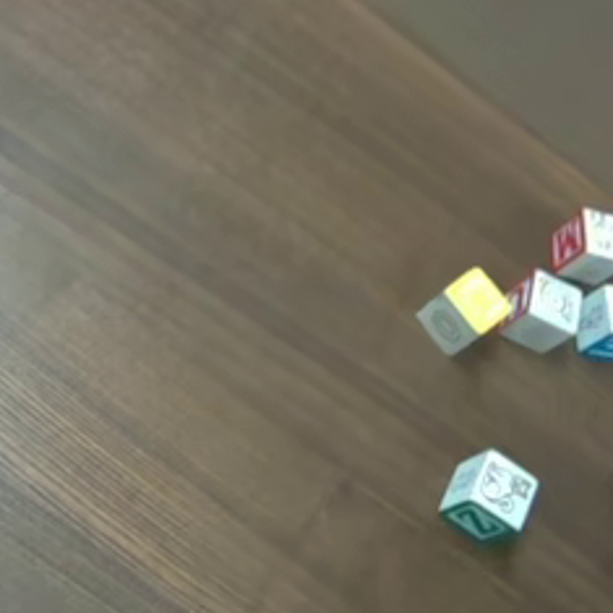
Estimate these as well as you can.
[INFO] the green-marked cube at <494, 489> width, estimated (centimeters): 3.7
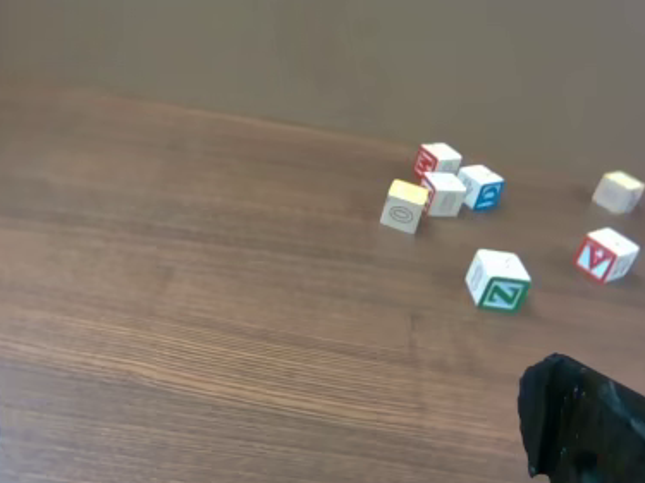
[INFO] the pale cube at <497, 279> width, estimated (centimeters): 4.2
